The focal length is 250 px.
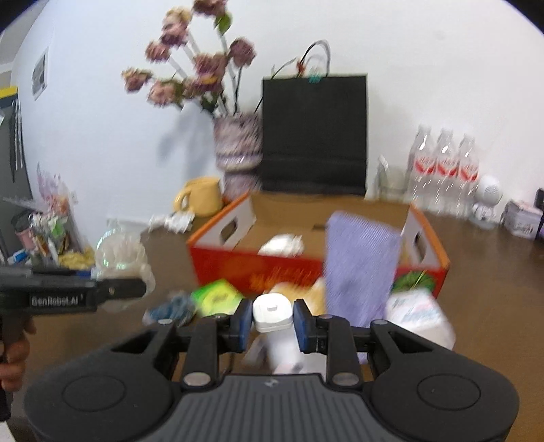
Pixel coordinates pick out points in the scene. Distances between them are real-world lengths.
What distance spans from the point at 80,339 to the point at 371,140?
2.428ft

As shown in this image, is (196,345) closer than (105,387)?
No

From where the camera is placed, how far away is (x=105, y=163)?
0.993 metres

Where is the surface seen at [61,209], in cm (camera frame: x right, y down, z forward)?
(-144.4, -24.4, 126.7)

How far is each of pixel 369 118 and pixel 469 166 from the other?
0.944 ft

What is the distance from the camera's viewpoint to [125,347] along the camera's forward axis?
69 mm

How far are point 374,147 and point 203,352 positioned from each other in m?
0.666

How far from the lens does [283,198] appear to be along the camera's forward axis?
49.8 centimetres

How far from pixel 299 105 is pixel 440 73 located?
394 mm

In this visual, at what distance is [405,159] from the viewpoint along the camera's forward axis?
0.576 meters

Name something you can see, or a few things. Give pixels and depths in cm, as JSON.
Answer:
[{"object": "open red-and-orange cardboard box", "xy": [421, 224], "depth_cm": 35.7}]

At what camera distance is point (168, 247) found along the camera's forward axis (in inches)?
18.76

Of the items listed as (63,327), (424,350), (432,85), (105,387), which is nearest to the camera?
(105,387)

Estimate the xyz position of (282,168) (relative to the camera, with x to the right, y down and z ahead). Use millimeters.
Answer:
(23, -188, 596)

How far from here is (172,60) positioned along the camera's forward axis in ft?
2.113

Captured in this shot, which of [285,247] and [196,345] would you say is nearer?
[196,345]

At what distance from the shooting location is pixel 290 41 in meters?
0.522

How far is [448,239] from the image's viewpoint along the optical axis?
17.53 inches
